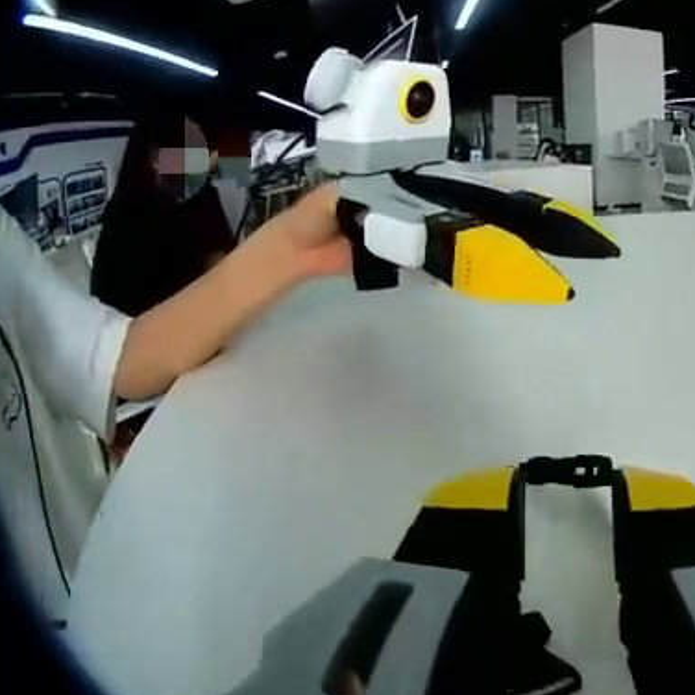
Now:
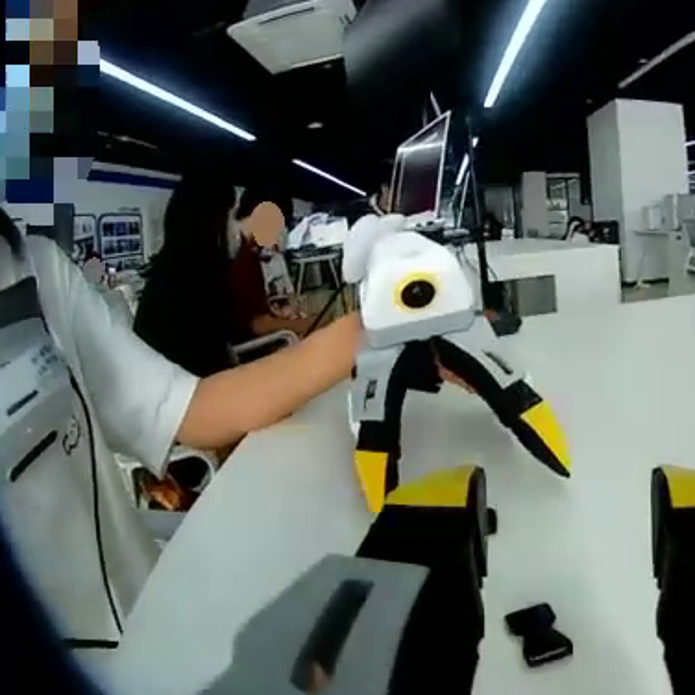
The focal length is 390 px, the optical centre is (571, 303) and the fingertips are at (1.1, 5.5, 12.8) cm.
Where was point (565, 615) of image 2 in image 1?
[561, 629]
